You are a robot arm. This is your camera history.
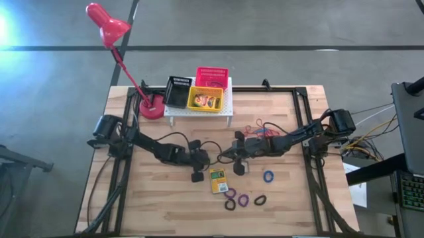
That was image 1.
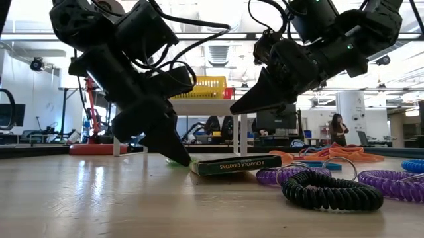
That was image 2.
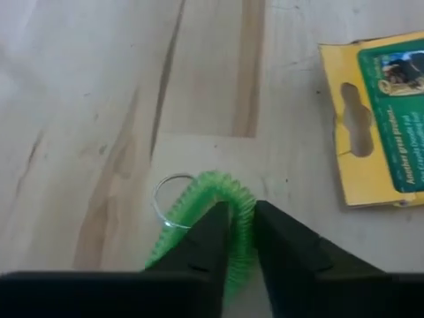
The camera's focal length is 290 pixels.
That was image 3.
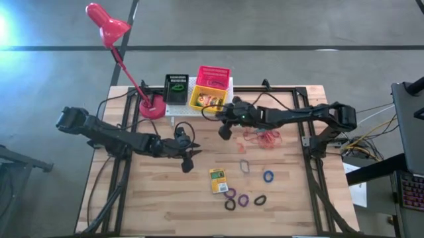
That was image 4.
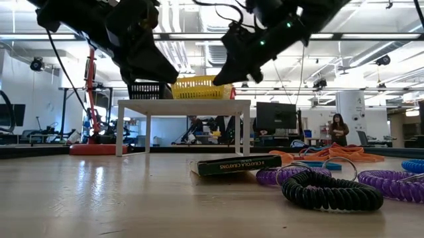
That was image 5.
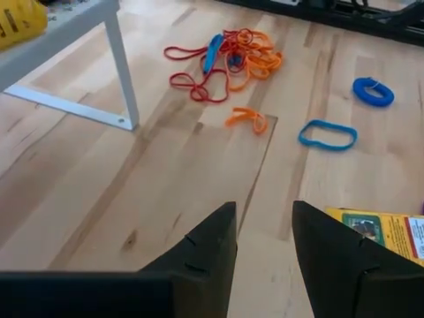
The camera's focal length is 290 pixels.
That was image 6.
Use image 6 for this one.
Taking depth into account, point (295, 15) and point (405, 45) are 20.1 cm apart.
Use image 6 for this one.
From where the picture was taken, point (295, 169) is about 29.2 cm away.
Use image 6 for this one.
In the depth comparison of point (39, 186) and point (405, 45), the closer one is point (39, 186).
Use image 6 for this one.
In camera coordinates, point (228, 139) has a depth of 32.0 cm.
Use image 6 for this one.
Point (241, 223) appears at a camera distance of 25.5 cm.
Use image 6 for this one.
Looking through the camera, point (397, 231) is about 23.0 cm away.
